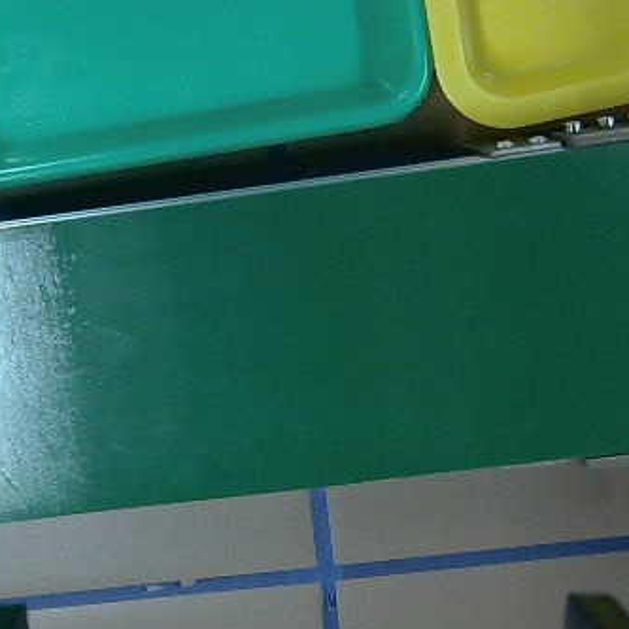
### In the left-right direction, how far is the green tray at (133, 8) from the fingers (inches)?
2.4 inches left

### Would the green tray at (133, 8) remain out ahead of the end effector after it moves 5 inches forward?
Yes

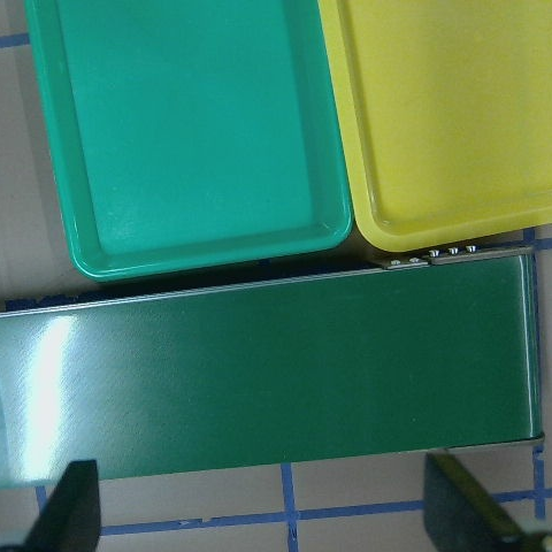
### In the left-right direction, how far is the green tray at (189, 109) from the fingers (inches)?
1.5 inches left

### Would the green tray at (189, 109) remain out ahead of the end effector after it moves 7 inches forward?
Yes

